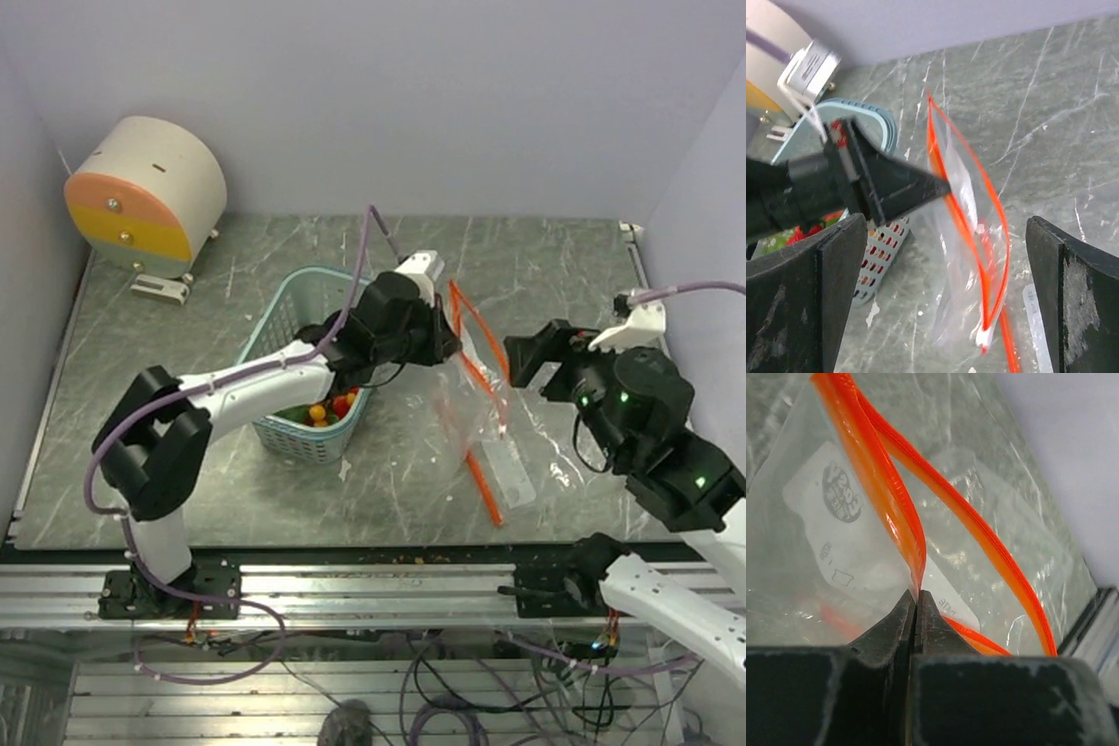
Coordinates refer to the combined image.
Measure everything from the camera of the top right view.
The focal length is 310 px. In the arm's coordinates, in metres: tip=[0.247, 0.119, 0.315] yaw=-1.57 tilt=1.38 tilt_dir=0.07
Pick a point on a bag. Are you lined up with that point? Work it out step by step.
Bag: at (964, 198)
Where the gripper would land if lowered straight down: (1035, 299)
Offset right in the image: about -0.042 m
Offset up in the image: about 0.081 m
Image right, in the arm's axes = (cos(yaw), sin(yaw)) = (cos(-1.57), sin(-1.57)) = (0.001, -1.000)
Image up, in the arm's axes = (-sin(yaw), cos(yaw)) = (1.000, 0.001)
Move = offset right * image right + offset up * image up = -0.042 * (0.001, -1.000) + 0.081 * (1.000, 0.001) = (0.081, 0.042) m
New position = tip + move = (0.247, 0.119) + (0.081, 0.042) = (0.328, 0.161) m
Length of the move = sqrt(0.081^2 + 0.042^2) = 0.091 m
Lined up (within 0.02 m)? 0.091 >= 0.02, so no
